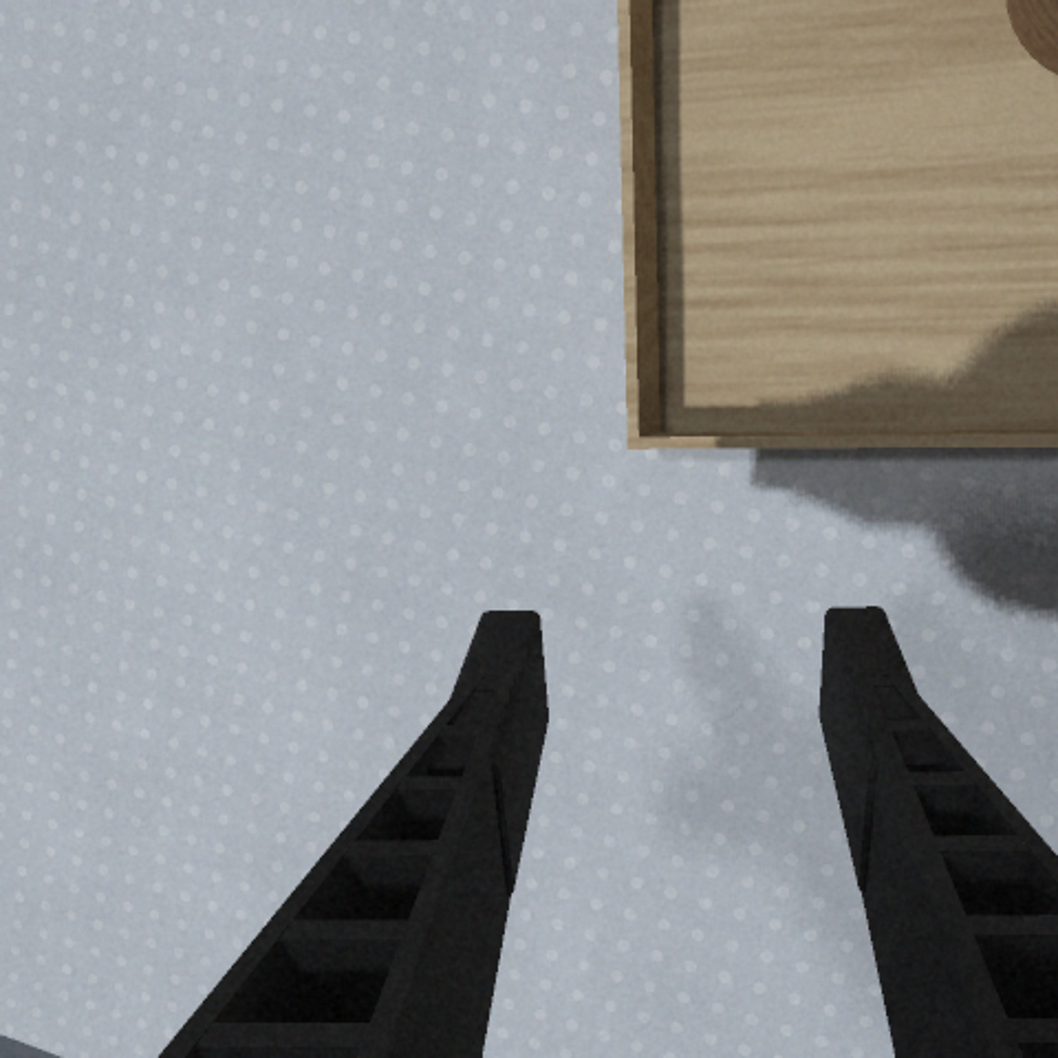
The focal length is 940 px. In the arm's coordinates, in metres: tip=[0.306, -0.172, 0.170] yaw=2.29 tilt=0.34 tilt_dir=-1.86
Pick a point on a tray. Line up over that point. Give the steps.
Tray: at (992, 230)
Spot straight below the gripper: (754, 556)
Error right in the image ~ 0.056 m
Error up in the image ~ 0.079 m
Image right, in the arm's axes = (cos(yaw), sin(yaw)) = (cos(2.29), sin(2.29)) = (-0.659, 0.752)
Image up, in the arm's axes = (-sin(yaw), cos(yaw)) = (-0.752, -0.659)
Move = error right * image right + error up * image up = 0.056 * (-0.659, 0.752) + 0.079 * (-0.752, -0.659) = (-0.096, -0.010) m
Goal = tip + move = (0.306, -0.172) + (-0.096, -0.010) = (0.210, -0.182) m
Length of the move = sqrt((-0.096)**2 + (-0.010)**2) = 0.097 m
Lined up already (within 0.02 m)? 0.097 >= 0.02, so no
